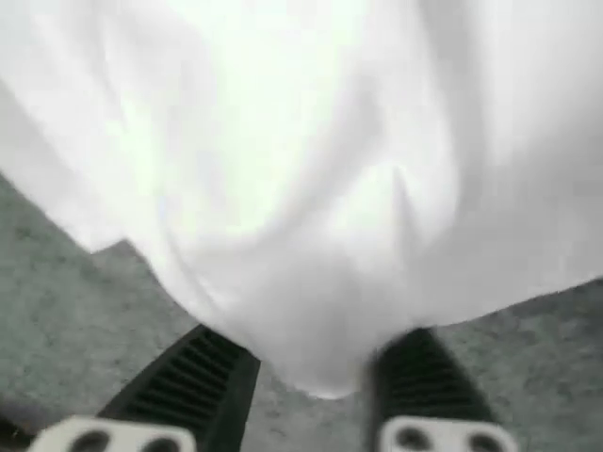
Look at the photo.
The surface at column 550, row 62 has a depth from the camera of 89 mm.
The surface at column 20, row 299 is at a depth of 157 mm.
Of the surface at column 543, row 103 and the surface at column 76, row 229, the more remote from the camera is the surface at column 76, row 229.
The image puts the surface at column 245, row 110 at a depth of 102 mm.
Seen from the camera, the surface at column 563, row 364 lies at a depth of 142 mm.
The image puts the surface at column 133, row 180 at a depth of 119 mm.
